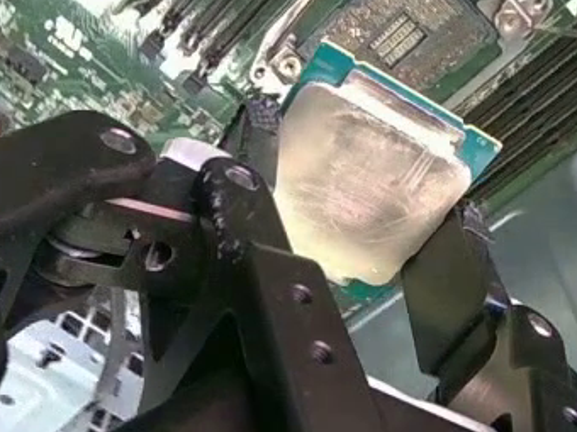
The distance between the lens and the spot at pixel x=374, y=231 is 15.1 cm.
From where the picture was taken, the spot at pixel x=279, y=383 is about 7.2 cm away.
Depth comparison of the spot at pixel x=302, y=24 and the spot at pixel x=362, y=390: the farther is the spot at pixel x=302, y=24.
The camera is separated from the spot at pixel x=11, y=26 by 26.5 cm.
Of the spot at pixel x=326, y=160 and the spot at pixel x=24, y=117, the one with the larger depth is the spot at pixel x=24, y=117.
